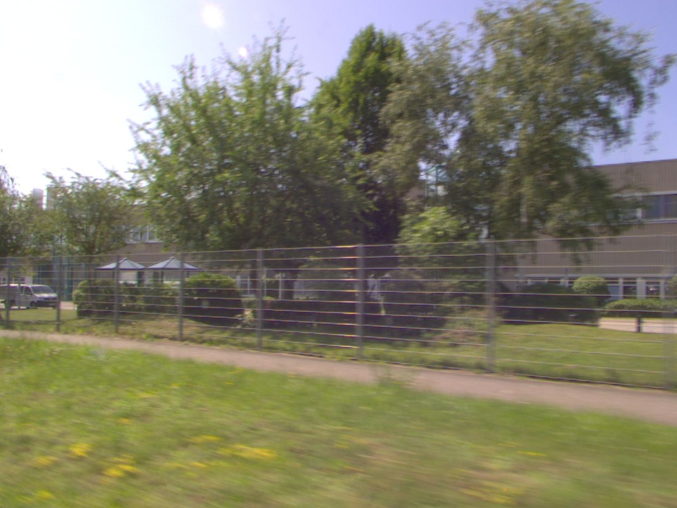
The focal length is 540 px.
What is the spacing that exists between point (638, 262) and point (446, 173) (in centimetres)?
2775

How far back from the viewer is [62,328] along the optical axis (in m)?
15.7

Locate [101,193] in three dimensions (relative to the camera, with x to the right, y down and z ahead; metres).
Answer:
(-7.47, -1.85, 17.69)

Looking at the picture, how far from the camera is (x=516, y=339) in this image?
10.1 meters

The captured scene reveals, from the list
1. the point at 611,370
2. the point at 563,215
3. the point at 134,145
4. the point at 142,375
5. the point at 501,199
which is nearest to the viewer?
the point at 611,370

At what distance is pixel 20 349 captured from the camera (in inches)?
395

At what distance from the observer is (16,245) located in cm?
2037

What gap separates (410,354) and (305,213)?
214 inches

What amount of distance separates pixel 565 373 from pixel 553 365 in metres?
0.51

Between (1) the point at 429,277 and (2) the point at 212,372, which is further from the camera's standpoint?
(1) the point at 429,277

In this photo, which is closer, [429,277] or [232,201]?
[429,277]

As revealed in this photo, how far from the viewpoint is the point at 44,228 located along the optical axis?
17672mm

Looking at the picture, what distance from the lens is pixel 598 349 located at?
916 cm

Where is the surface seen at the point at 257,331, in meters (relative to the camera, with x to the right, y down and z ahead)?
(-1.91, 1.80, 12.99)

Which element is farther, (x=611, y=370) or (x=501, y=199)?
(x=501, y=199)

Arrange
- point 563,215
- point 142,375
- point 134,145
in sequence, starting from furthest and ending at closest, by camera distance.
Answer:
point 134,145 → point 563,215 → point 142,375

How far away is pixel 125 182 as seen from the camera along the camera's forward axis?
16.5 m

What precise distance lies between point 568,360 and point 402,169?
7259 mm

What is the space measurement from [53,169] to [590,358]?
16.2 meters

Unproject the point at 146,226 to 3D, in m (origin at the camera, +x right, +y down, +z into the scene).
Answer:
(-5.56, -0.77, 16.10)

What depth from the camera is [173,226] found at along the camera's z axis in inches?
642

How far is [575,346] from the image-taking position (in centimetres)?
946

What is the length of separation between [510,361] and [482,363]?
0.55 meters
